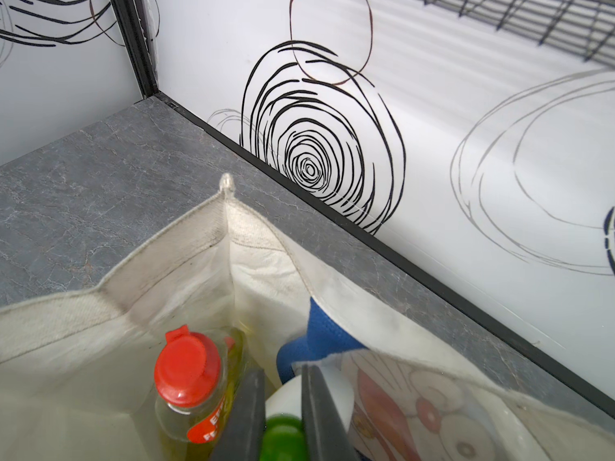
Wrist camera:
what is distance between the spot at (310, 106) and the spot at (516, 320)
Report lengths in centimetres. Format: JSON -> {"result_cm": 39.2}
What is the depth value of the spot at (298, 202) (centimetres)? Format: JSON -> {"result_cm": 44.6}
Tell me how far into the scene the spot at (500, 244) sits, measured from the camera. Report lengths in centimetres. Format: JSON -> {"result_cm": 35.1}
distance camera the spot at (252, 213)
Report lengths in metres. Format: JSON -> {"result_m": 0.125}
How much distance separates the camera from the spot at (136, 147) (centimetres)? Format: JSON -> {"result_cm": 46.0}
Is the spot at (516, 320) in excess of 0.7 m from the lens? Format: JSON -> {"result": false}
